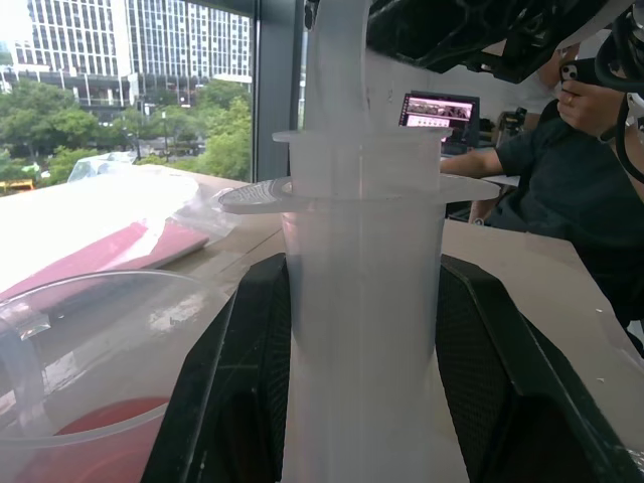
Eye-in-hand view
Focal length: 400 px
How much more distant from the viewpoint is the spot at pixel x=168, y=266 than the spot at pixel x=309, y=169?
34.4 cm
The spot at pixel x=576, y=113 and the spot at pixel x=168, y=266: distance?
87.9 cm
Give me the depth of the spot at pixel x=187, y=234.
46.1 cm
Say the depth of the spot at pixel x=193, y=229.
47.9 cm
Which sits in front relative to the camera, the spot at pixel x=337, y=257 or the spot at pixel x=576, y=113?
The spot at pixel x=337, y=257
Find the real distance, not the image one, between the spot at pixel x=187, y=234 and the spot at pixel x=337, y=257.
41.1 cm
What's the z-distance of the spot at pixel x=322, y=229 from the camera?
8.1 cm
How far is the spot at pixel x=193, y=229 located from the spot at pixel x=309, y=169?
42.4 cm
